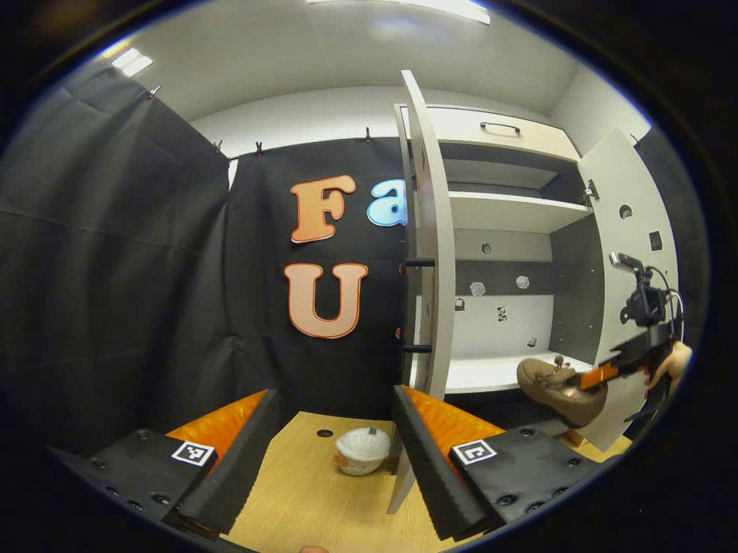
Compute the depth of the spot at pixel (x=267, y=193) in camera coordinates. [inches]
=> 37.7 inches
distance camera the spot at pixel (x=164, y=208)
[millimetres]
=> 730 millimetres
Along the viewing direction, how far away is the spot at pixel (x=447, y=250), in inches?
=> 9.0 inches
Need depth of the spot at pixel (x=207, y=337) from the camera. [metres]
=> 0.843 metres
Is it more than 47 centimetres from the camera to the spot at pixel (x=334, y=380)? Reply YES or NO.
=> YES
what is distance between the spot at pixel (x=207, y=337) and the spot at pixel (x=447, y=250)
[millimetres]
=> 1019 millimetres
